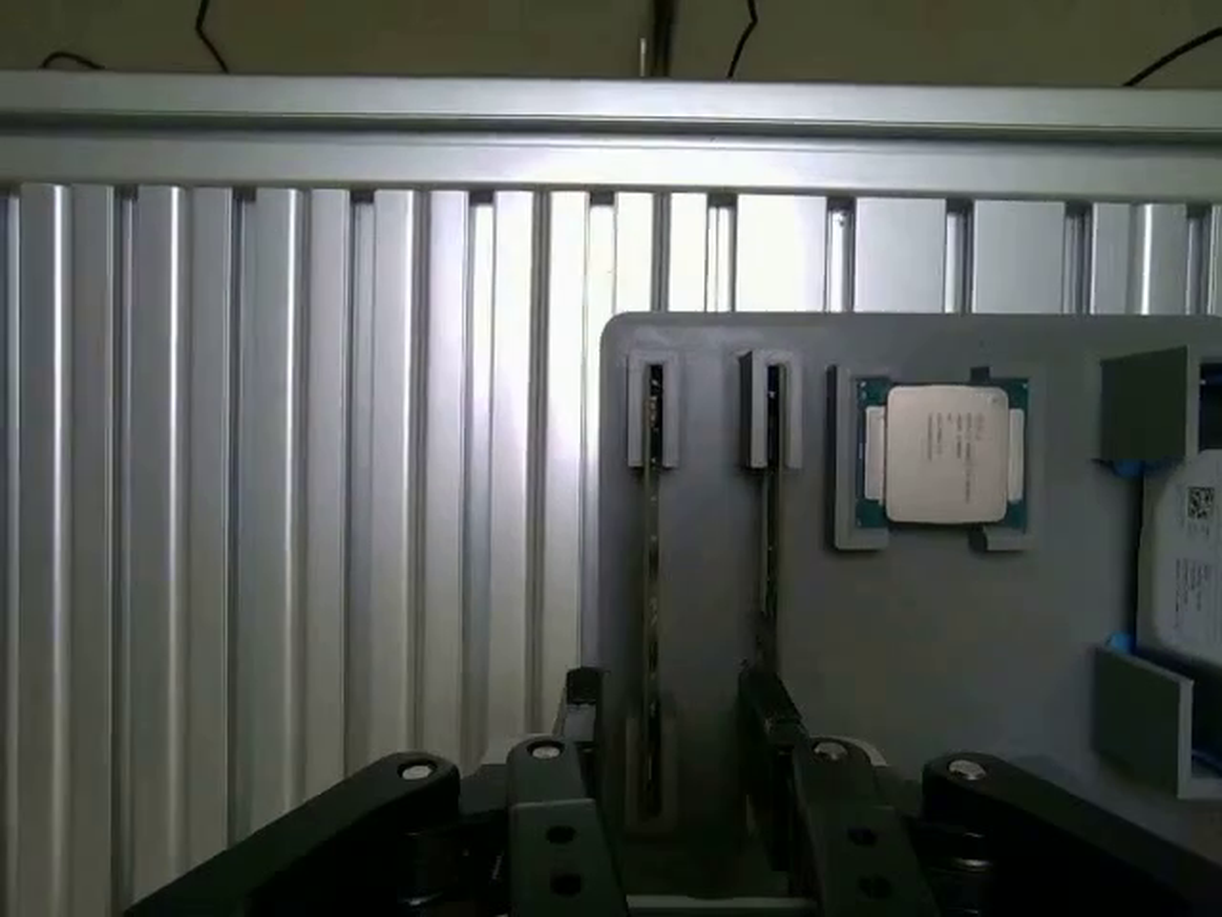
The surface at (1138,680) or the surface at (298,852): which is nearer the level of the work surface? The surface at (1138,680).
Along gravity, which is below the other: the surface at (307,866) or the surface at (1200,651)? The surface at (1200,651).
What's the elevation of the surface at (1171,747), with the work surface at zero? 4.4 cm.
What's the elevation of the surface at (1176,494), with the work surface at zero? 3.1 cm.
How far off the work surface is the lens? 25.2 cm.
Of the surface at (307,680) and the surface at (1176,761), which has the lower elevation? The surface at (307,680).
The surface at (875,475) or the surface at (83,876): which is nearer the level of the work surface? The surface at (83,876).
